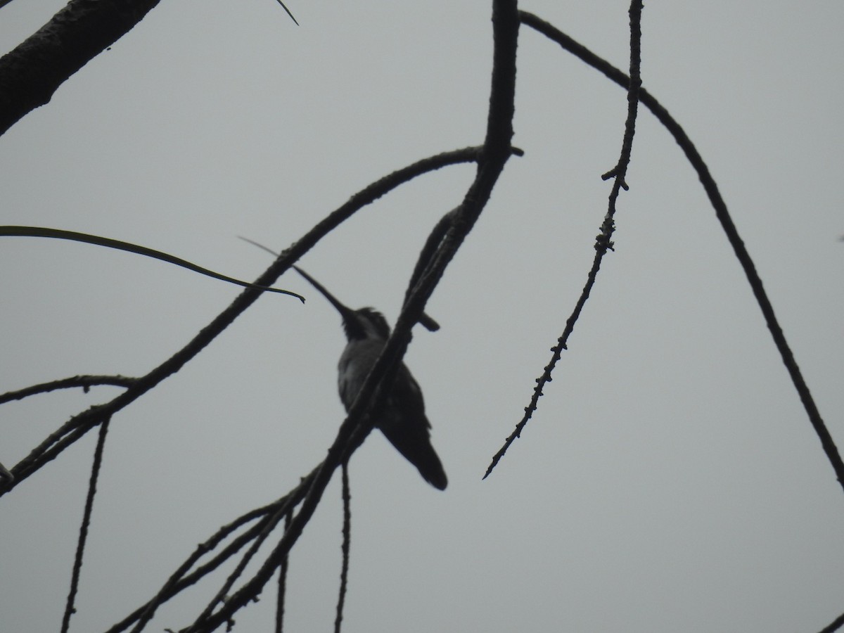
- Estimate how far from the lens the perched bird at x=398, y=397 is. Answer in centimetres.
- approximately 40 centimetres
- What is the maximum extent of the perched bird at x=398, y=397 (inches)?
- approximately 4 inches
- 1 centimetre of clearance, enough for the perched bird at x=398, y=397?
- no
